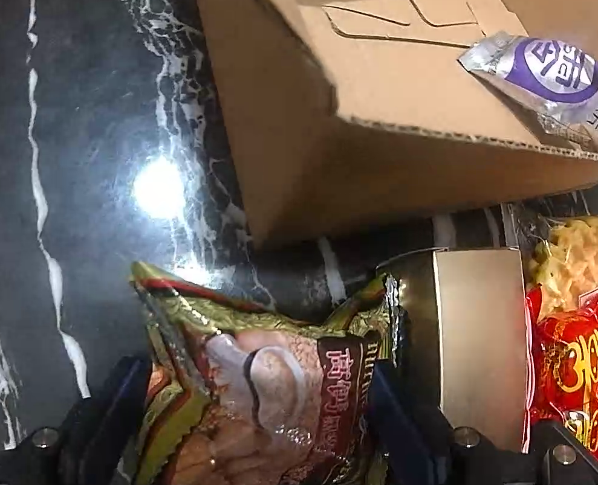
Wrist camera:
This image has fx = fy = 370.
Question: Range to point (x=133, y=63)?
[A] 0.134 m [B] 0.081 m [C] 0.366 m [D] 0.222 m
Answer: [A]

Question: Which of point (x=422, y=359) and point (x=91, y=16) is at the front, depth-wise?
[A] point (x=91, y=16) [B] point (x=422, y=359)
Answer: [B]

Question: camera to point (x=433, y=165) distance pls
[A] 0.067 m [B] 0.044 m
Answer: [A]

